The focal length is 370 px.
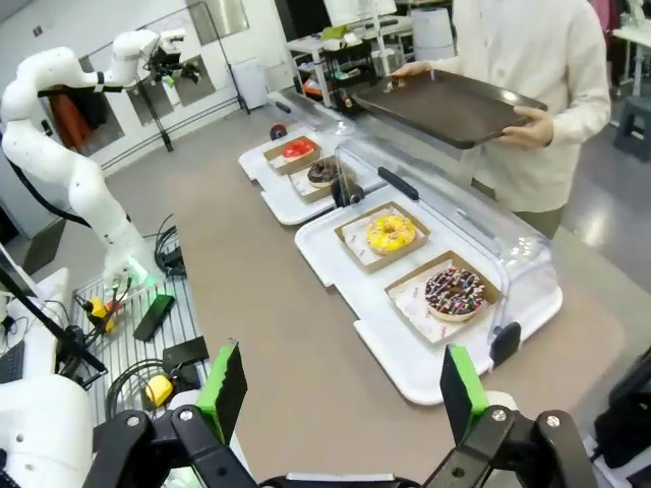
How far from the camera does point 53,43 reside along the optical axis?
2.635 meters

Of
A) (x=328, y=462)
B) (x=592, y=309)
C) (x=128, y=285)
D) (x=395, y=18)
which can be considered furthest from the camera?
(x=395, y=18)

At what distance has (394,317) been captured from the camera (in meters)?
0.583

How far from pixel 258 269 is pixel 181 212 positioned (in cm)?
41.0

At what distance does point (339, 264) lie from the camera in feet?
2.293

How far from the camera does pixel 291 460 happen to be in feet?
1.496

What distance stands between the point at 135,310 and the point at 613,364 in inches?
44.78

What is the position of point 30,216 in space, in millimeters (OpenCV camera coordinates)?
(-3505, -455, 3327)

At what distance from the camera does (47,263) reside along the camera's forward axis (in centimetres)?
287.0

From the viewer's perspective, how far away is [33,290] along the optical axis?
32.70 inches

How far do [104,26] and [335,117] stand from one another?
380.0cm

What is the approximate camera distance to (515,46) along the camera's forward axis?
1.931ft

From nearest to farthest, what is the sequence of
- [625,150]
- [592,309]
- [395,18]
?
[592,309], [625,150], [395,18]

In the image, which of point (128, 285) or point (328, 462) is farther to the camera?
point (128, 285)

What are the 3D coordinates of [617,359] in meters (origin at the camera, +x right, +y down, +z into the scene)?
(0.441, 0.159, 0.416)

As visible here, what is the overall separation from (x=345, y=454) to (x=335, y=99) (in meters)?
3.501

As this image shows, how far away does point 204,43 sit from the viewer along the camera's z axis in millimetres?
3606

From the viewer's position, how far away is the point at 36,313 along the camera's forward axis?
0.566 metres

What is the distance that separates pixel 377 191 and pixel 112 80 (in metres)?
0.864

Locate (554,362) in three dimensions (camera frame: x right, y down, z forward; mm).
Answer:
(335, 158, 453)

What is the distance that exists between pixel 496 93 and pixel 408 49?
334.7 cm

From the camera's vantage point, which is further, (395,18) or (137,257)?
(395,18)

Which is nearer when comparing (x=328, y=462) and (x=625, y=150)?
(x=328, y=462)
